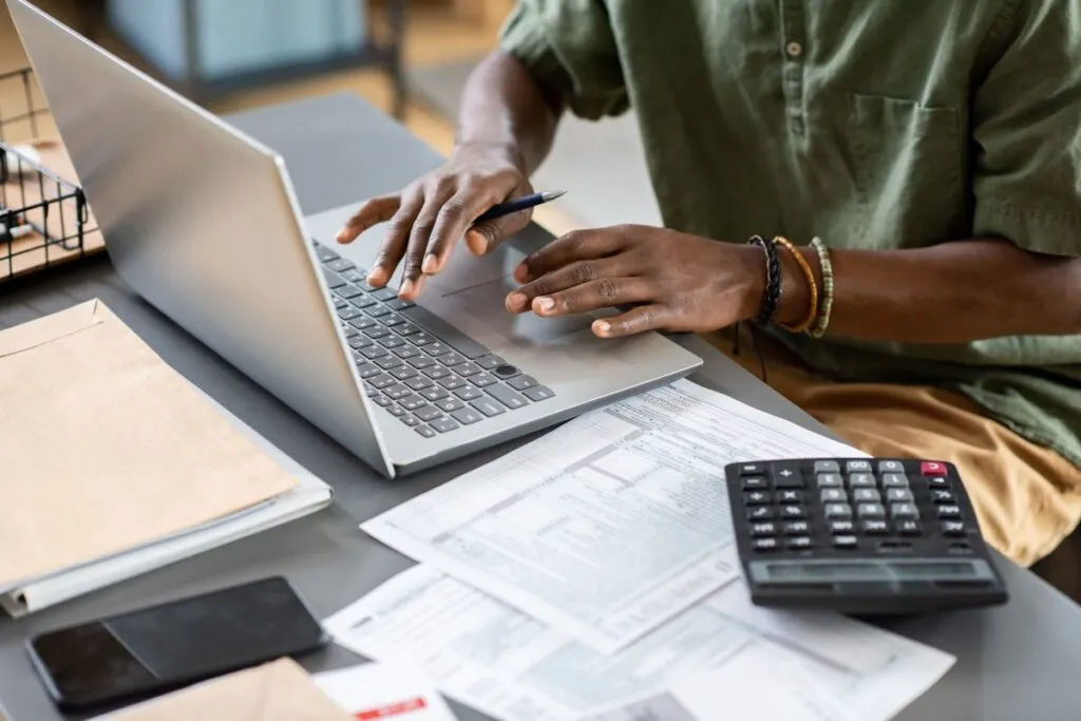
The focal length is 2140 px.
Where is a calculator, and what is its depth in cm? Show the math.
Location: (860, 536)
Edge pixels: (733, 514), (990, 557)
Size in the image = sqrt((990 - 733)^2 + (557 - 514)^2) = 261 px
Physical size: about 14.9 cm
Distance = focal length * physical size / size in the image = 2140 * 14.9 / 261 = 122.2 cm
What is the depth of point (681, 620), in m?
1.203
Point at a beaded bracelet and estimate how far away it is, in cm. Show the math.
Location: (826, 289)
Edge pixels: (819, 337), (820, 238)
Size in the image = sqrt((820 - 819)^2 + (337 - 238)^2) = 99 px
Physical size: about 7.1 cm
Distance = focal length * physical size / size in the image = 2140 * 7.1 / 99 = 153.5 cm
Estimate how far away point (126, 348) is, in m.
1.405
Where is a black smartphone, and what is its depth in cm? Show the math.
Location: (174, 644)
Edge pixels: (38, 672), (310, 614)
Size in the image = sqrt((310 - 38)^2 + (672 - 614)^2) = 278 px
Physical size: about 15.3 cm
Distance = focal length * physical size / size in the image = 2140 * 15.3 / 278 = 117.8 cm
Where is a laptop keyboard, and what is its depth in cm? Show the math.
Location: (420, 358)
Edge pixels: (315, 245), (500, 414)
Size in the image = sqrt((500 - 315)^2 + (414 - 245)^2) = 251 px
Physical size: about 16.5 cm
Distance = focal length * physical size / size in the image = 2140 * 16.5 / 251 = 140.7 cm
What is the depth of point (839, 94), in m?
1.649
